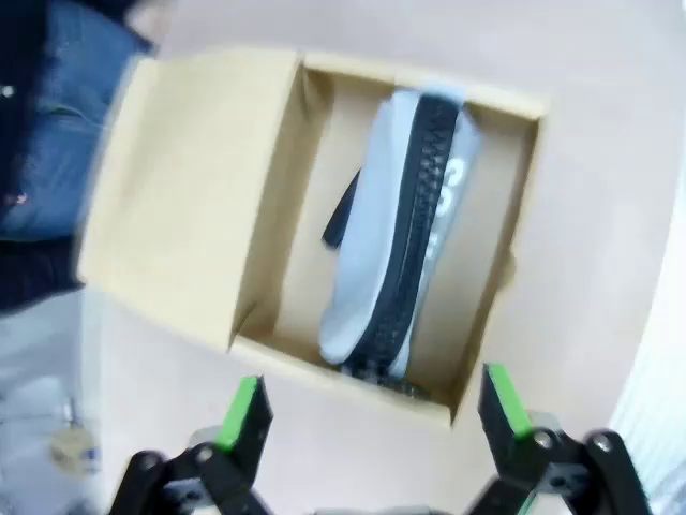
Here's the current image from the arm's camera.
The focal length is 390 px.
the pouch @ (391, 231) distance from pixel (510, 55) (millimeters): 226
